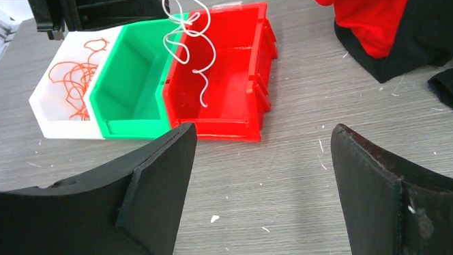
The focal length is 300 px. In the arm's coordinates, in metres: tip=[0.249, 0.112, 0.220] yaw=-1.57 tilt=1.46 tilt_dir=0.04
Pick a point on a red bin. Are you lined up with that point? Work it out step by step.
Red bin: pixel (239, 33)
Going straight down, the gripper lands at: (324, 213)
Offset right in the image ≈ -0.093 m
Offset up in the image ≈ 0.254 m
Image right, in the arm's axes = (cos(yaw), sin(yaw)) = (cos(-1.57), sin(-1.57)) = (0.001, -1.000)
Image up, in the arm's axes = (-sin(yaw), cos(yaw)) = (1.000, 0.001)
Move = offset right · image right + offset up · image up = -0.093 · (0.001, -1.000) + 0.254 · (1.000, 0.001) = (0.254, 0.093) m
Goal = tip + move = (0.249, 0.112) + (0.254, 0.093) = (0.503, 0.205) m
Length of the move = √(0.254² + 0.093²) = 0.270 m
Lined up (within 0.02 m)? 0.270 ≥ 0.02, so no
